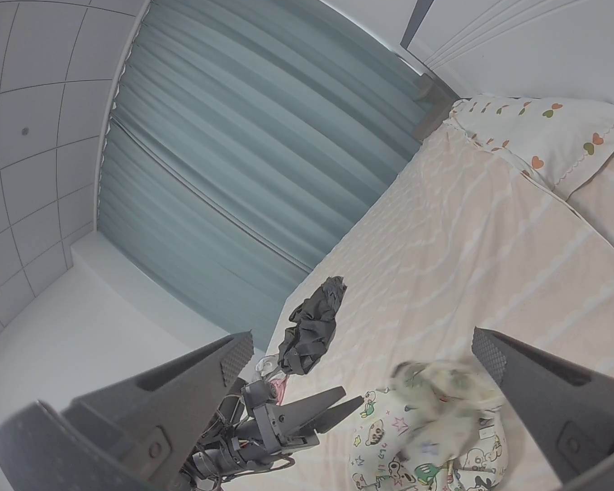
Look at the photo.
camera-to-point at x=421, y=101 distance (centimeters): 119.7
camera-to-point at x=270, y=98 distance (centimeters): 144.5
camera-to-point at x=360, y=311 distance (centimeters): 76.8
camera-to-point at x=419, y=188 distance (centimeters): 80.7
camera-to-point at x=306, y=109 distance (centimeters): 142.8
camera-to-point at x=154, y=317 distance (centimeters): 256.5
